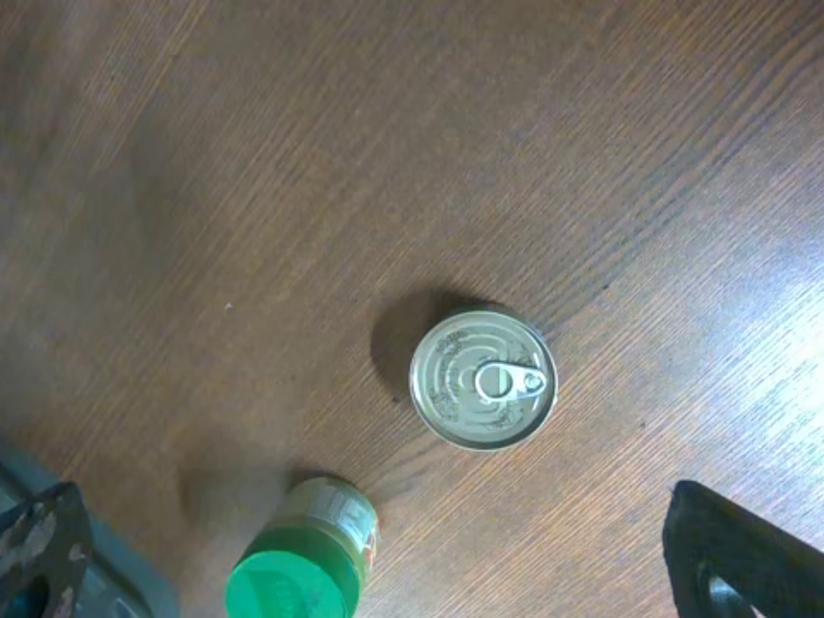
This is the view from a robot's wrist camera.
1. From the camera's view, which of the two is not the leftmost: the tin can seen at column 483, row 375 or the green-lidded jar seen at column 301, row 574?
the tin can
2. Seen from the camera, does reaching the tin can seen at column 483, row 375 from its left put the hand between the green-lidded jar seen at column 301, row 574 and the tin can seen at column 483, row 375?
yes
